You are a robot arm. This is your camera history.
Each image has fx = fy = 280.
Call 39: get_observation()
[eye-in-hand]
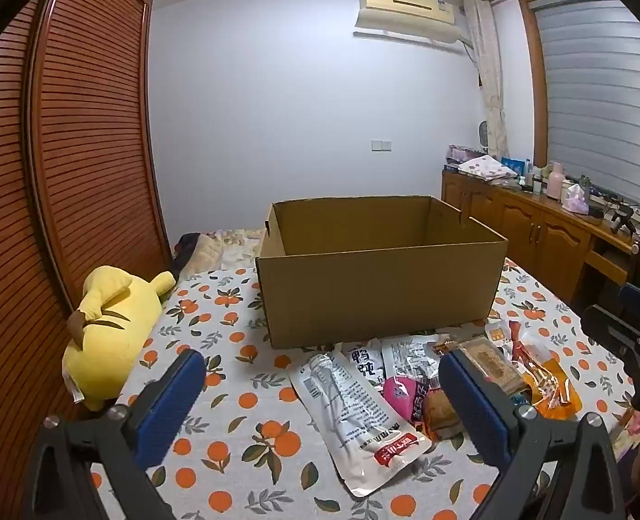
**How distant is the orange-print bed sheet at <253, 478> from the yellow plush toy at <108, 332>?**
429 millimeters or so.

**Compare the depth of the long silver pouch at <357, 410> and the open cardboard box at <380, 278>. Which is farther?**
Farther: the open cardboard box

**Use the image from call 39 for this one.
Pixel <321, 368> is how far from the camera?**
271 millimeters or so.

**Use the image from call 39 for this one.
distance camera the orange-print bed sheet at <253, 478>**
That's 173 millimeters.

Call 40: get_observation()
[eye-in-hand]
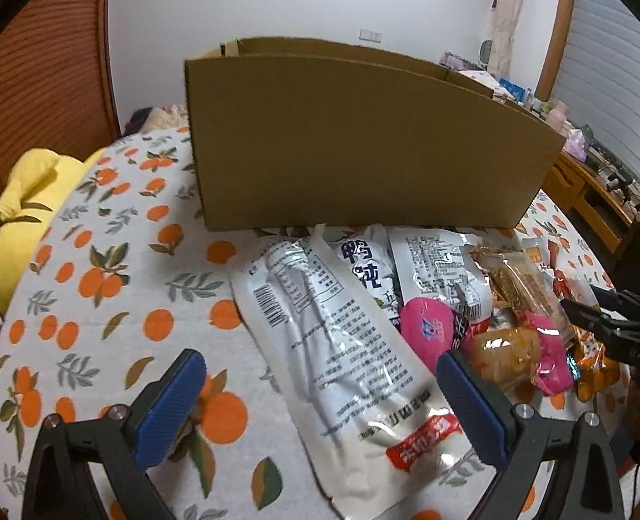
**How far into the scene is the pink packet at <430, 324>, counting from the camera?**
132 millimeters or so.

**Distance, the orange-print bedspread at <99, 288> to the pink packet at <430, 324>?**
My estimate is 209 millimeters.

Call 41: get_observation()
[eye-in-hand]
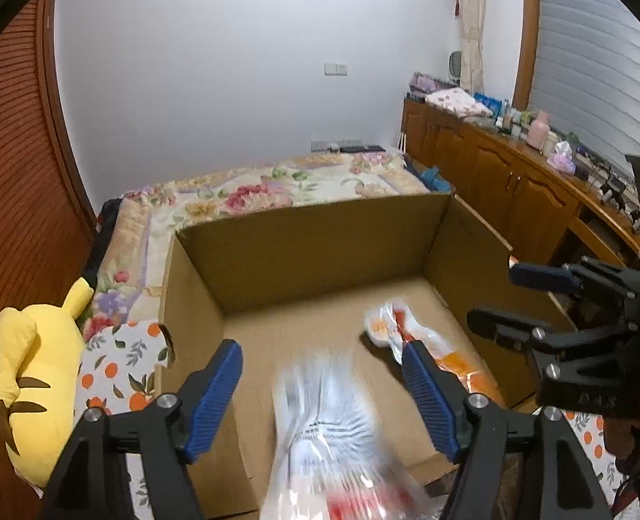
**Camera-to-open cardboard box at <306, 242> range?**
About 285 millimeters from the camera.

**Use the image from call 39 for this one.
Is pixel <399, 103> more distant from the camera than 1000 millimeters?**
yes

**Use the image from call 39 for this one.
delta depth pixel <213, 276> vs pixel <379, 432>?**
That's about 305 millimeters.

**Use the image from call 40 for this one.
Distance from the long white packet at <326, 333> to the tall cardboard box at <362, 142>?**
My estimate is 112 millimeters.

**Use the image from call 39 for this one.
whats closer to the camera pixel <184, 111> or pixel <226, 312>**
Pretty sure it's pixel <226, 312>.

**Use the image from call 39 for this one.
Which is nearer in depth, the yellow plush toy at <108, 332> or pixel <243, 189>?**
Looks like the yellow plush toy at <108, 332>.

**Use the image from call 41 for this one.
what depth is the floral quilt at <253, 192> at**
Looks like 1082 millimeters.

